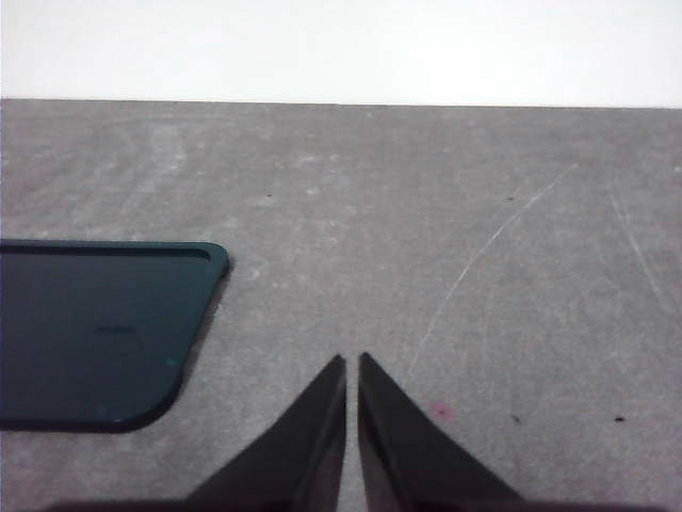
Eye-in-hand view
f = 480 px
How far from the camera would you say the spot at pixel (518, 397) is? Approximately 0.260 metres.
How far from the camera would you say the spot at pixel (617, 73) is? Approximately 0.656 metres.
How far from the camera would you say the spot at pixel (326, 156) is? Approximately 0.539 metres.
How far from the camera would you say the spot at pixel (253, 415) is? Approximately 0.250 metres.
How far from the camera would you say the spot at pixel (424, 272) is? Approximately 0.356 metres.
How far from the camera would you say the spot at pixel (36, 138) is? Approximately 0.578 metres.
